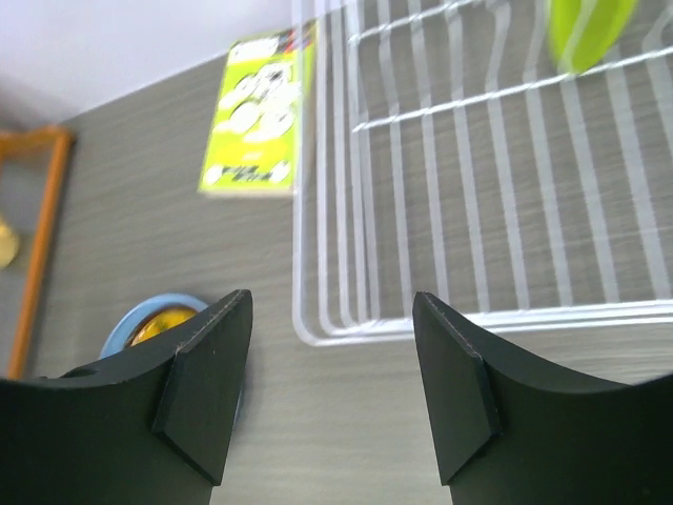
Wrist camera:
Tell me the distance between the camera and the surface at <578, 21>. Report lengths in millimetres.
316 mm

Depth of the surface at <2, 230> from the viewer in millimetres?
581 mm

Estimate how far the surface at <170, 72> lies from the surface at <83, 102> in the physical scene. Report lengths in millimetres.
165 mm

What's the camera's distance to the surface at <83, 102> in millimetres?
624 mm

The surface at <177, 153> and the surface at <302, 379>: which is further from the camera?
the surface at <177, 153>

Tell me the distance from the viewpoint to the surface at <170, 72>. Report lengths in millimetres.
572 mm

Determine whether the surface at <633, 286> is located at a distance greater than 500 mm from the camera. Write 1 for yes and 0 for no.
0

